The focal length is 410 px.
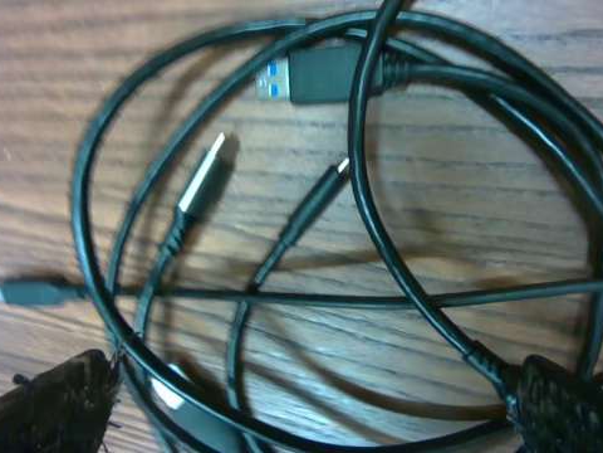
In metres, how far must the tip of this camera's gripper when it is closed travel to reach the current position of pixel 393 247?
0.046

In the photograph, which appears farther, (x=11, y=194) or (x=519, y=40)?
(x=11, y=194)

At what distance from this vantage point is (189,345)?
16.0 cm

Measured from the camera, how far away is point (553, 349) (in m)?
0.128

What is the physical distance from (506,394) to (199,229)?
11.9 centimetres

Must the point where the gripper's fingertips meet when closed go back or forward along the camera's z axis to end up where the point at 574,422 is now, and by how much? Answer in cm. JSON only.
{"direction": "back", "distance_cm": 2.4}

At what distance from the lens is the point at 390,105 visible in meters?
0.125

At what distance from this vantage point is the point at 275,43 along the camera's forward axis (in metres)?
0.124

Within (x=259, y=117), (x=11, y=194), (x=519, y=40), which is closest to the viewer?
(x=519, y=40)

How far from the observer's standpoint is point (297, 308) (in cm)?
14.6

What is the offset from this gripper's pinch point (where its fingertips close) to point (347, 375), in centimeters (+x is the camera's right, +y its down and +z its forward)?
(1.2, 2.0, 5.2)

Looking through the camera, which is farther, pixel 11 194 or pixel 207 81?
pixel 11 194

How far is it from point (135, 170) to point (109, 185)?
0.012 metres

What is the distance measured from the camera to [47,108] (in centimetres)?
15.4

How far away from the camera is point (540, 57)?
112 mm

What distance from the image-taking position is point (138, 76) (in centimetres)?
13.4

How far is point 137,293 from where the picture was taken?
15.9 cm

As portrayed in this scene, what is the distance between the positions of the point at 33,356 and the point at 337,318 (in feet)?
0.443

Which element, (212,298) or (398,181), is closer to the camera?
(398,181)

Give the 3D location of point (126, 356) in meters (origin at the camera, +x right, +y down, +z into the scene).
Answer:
(-0.067, 0.050, 0.159)

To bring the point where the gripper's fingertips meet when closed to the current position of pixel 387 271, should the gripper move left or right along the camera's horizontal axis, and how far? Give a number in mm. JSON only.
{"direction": "right", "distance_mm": 24}

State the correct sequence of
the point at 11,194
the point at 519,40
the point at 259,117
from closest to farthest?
1. the point at 519,40
2. the point at 259,117
3. the point at 11,194

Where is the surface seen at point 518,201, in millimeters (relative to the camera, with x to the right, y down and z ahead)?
(67, -8, 121)

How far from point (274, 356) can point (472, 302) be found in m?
0.073

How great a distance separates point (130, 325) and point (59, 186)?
0.060 m

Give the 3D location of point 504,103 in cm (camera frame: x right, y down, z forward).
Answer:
(5.9, -3.6, 11.5)

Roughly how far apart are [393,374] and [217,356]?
0.218ft
